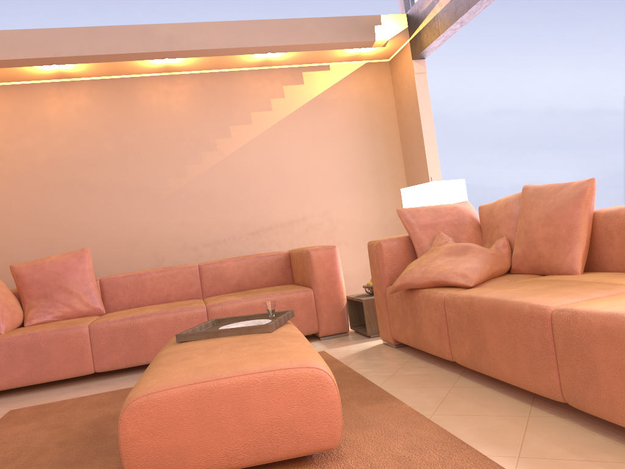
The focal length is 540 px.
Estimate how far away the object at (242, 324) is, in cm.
246.5
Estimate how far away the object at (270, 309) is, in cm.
262.5
